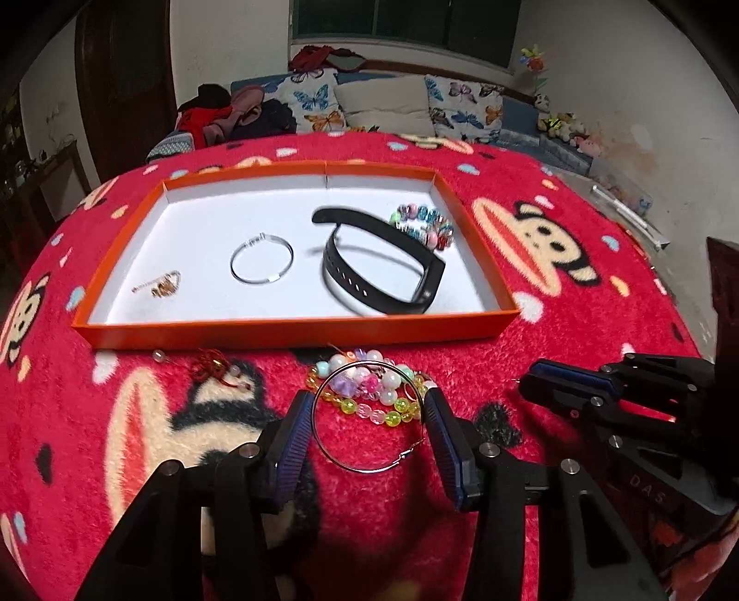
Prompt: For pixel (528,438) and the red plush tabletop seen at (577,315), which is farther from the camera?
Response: red plush tabletop seen at (577,315)

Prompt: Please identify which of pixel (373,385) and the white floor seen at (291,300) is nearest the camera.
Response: pixel (373,385)

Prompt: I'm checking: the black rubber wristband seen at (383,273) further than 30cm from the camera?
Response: nope

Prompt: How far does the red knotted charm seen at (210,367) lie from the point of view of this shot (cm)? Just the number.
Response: 14.1

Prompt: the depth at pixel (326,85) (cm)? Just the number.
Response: 120.4

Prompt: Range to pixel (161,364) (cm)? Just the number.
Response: 14.1

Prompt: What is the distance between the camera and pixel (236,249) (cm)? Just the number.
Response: 20.2

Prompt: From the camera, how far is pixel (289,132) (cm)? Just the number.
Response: 107.2

